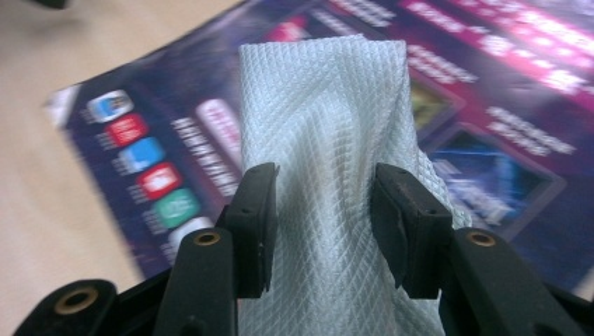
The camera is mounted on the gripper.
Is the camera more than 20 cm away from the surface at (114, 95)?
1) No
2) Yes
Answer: 1
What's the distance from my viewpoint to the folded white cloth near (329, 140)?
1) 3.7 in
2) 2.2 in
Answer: 1
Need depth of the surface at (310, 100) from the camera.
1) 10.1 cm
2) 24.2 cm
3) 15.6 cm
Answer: 1
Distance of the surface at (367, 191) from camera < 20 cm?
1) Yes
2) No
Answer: 1
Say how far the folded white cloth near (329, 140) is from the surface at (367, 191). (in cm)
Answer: 1.9 cm.
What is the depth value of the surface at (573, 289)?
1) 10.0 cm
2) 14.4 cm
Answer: 1
